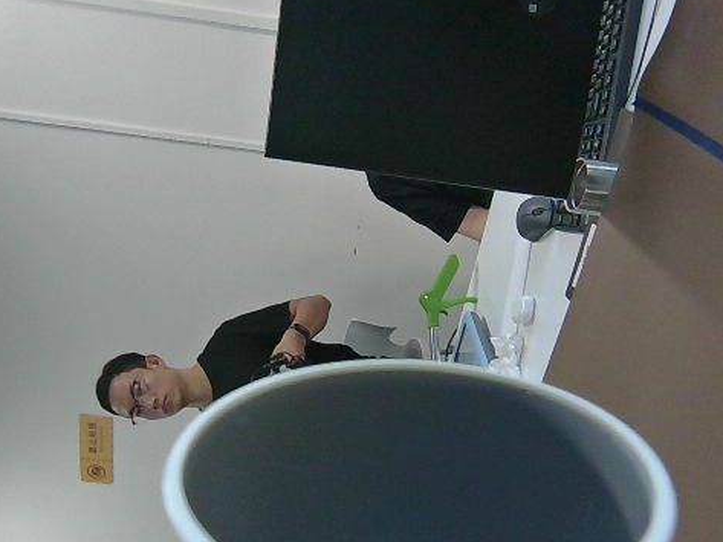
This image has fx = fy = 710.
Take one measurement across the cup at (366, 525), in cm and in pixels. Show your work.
Physical size ≈ 7.6 cm
Opposite edges: (170, 525), (674, 525)
Size in pixels = 674 - 170 = 504 px
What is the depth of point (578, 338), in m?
0.75
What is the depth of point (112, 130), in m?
2.58
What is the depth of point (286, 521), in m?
0.15
